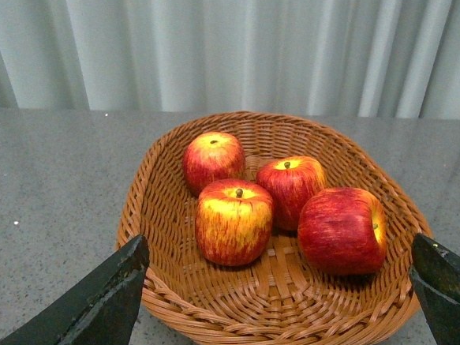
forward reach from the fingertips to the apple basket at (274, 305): 8 cm
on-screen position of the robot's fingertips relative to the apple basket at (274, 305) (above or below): above
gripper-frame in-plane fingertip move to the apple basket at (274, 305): 1 cm to the right and 14 cm down
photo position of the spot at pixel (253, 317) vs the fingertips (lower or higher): lower
